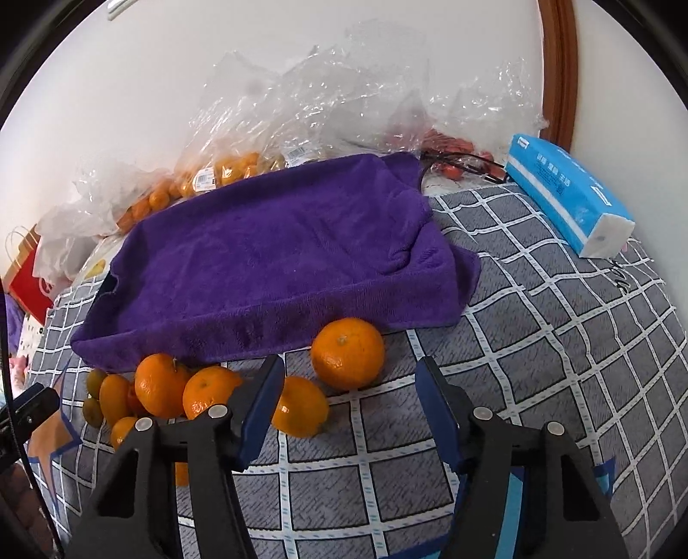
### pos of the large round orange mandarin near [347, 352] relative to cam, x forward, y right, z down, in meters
(0.130, -0.001, 0.030)

